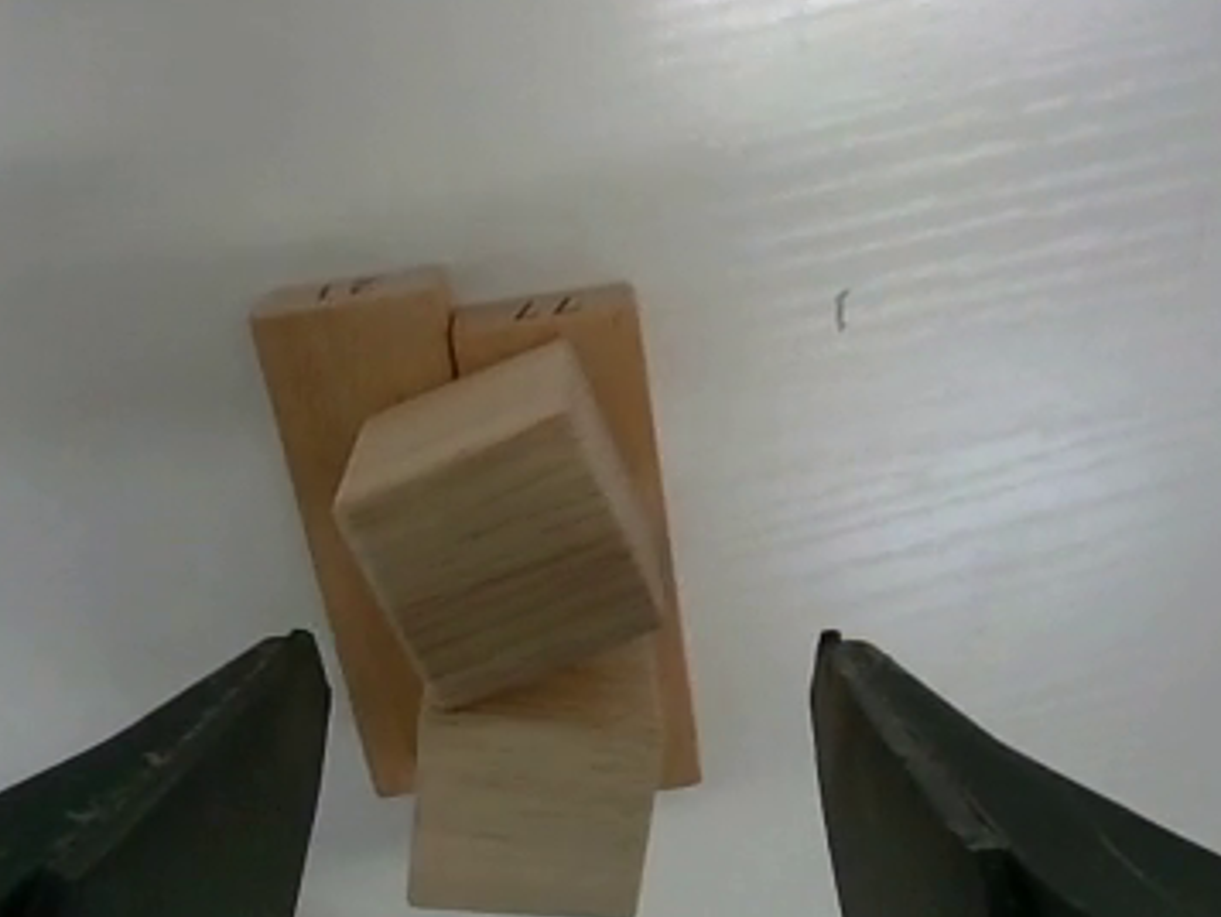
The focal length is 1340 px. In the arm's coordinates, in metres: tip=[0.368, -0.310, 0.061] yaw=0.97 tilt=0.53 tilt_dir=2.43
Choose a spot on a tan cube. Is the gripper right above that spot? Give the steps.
Tan cube: at (490, 514)
Where the gripper would land: (559, 634)
Error right in the picture ~ -0.007 m
Error up in the picture ~ 0.016 m
Picture right, in the arm's axes = (cos(yaw), sin(yaw)) = (cos(0.97), sin(0.97)) = (0.565, 0.825)
Picture up, in the arm's axes = (-sin(yaw), cos(yaw)) = (-0.825, 0.565)
Move = error right * picture right + error up * picture up = -0.007 * (0.565, 0.825) + 0.016 * (-0.825, 0.565) = (-0.017, 0.003) m
Goal = tip + move = (0.368, -0.310) + (-0.017, 0.003) = (0.351, -0.307) m
Length of the move = sqrt((-0.017)**2 + 0.003**2) = 0.017 m
Lined up (within 0.02 m)? 0.017 < 0.02, so yes
